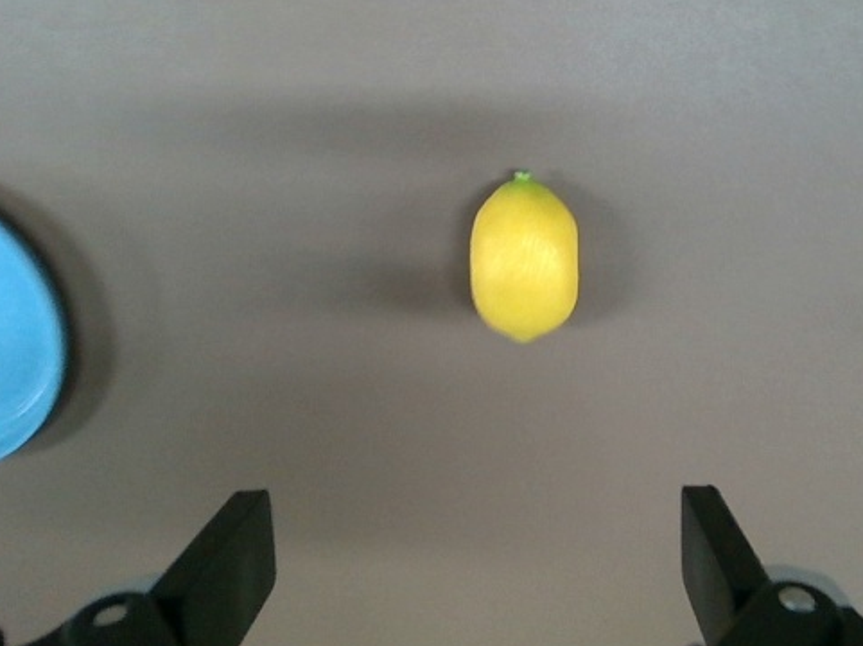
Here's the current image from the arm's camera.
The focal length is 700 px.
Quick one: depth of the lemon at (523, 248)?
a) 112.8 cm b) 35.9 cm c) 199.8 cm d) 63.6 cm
b) 35.9 cm
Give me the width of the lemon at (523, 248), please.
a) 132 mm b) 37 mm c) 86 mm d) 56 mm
d) 56 mm
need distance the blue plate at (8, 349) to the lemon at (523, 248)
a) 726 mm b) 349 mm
b) 349 mm
